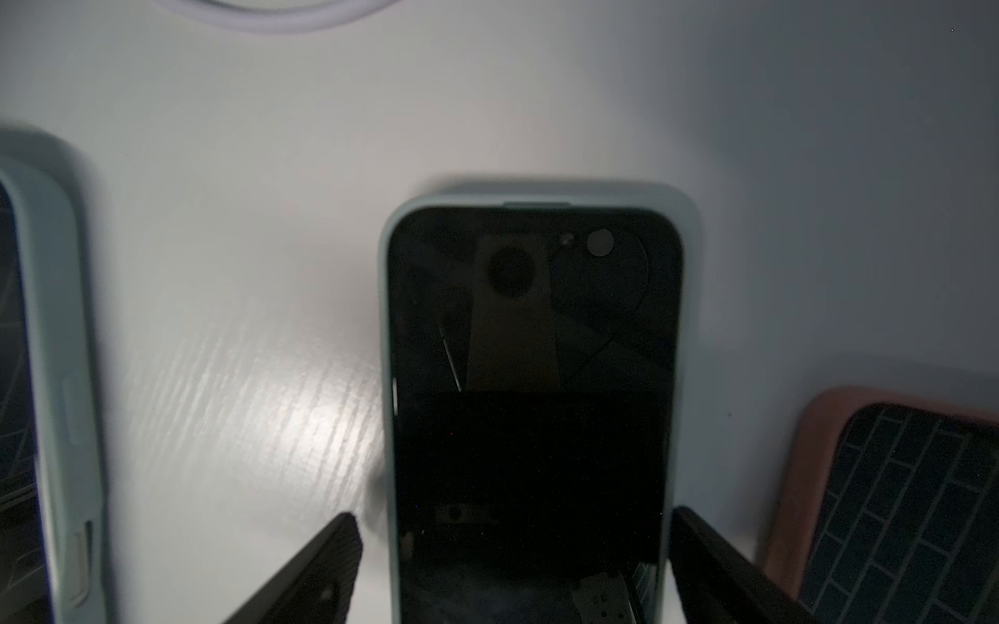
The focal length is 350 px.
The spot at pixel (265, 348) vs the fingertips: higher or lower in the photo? In the photo, the spot at pixel (265, 348) appears higher than the fingertips.
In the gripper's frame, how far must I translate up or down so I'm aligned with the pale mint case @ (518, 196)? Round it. Move the gripper 7 cm up.
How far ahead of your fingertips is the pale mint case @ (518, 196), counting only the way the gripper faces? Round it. Still 3 cm.
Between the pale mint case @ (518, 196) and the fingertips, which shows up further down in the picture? In the picture, the fingertips appear further down.
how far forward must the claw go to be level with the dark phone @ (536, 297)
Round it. Something like 2 cm.
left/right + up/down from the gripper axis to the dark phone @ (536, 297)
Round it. It's 1 cm right and 5 cm up.
